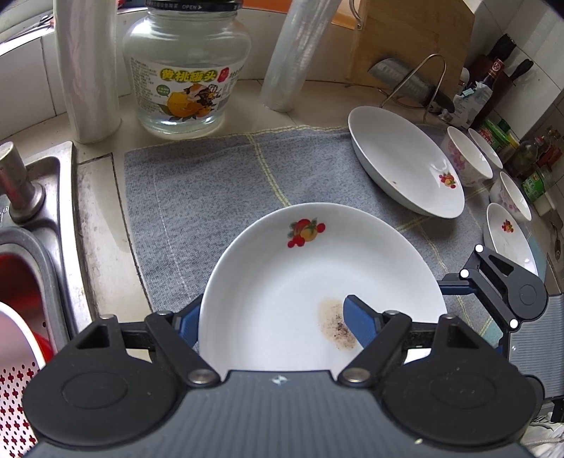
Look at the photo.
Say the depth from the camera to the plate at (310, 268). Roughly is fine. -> approximately 7 inches
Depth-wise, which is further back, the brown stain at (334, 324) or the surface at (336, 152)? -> the surface at (336, 152)
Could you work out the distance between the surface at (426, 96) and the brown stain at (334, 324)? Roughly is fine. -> approximately 17 inches
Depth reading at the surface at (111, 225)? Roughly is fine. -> approximately 7 inches
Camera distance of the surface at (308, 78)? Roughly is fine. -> approximately 15 inches
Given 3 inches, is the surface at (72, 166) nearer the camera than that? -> no
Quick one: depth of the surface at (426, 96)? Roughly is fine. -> approximately 15 inches
